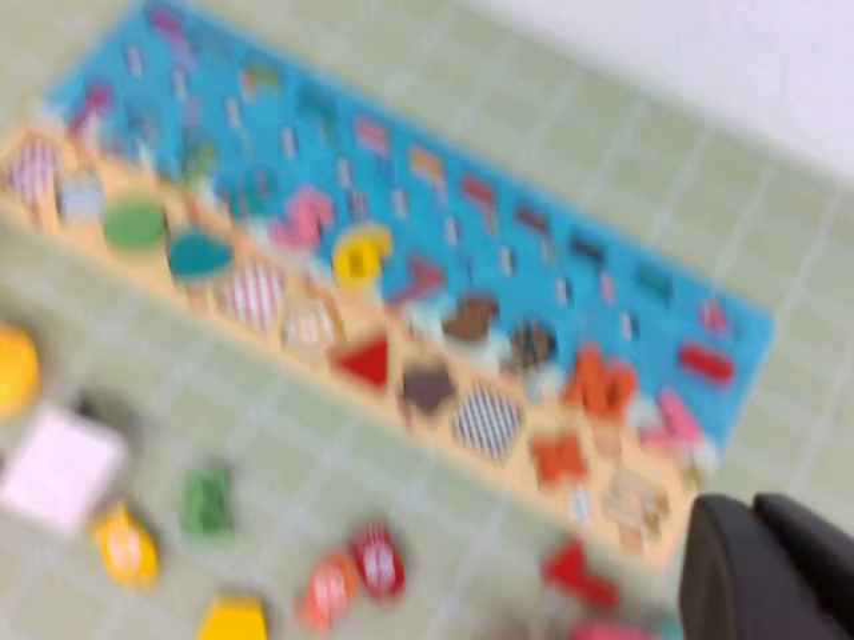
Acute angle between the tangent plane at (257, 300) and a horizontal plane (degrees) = 1
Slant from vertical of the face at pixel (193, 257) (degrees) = 87
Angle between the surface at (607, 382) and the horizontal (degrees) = 9
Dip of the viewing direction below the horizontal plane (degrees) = 70
